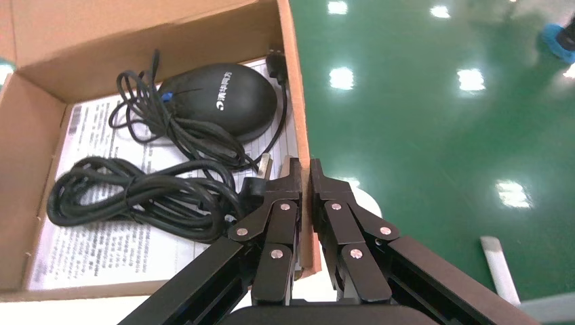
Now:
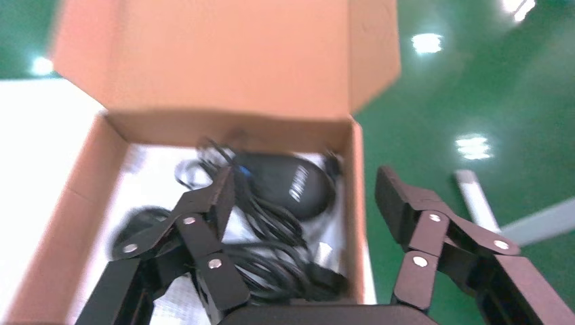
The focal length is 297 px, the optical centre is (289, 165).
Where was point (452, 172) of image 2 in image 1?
[478, 238]
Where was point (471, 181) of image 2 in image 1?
[497, 250]
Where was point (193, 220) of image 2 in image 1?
on the gripper
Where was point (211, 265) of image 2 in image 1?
on the gripper
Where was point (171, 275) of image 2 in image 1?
on the gripper
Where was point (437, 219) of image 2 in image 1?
on the gripper
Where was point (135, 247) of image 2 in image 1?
on the gripper
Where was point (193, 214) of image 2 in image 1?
on the gripper
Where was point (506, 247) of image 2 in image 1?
on the gripper
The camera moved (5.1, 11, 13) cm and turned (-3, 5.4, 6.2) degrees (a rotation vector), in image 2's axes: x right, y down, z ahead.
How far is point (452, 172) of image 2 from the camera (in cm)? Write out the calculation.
Match in image 1: (478, 238)
Lens distortion: small
With the camera's turn undone = (478, 238) rotated by (3, -5.4, -6.2) degrees = (445, 200)
Parallax in y = 200 - 172 = 28 px
Pixels from centre = 200 - 165 = 35 px
Depth = (focal length * move down - pixels from centre * move ahead) / parallax = (297 * 11 - 35 * 13) / 28 = (3267 - 455) / 28 = 2812 / 28 = 100.4 cm
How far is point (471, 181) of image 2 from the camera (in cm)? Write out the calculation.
Match in image 1: (497, 250)
Lens distortion: small
With the camera's turn undone = (497, 250) rotated by (3, -5.4, -6.2) degrees = (462, 209)
Parallax in y = 209 - 181 = 28 px
Pixels from centre = 209 - 165 = 44 px
Depth = (focal length * move down - pixels from centre * move ahead) / parallax = (297 * 11 - 44 * 13) / 28 = (3267 - 572) / 28 = 2695 / 28 = 96.2 cm
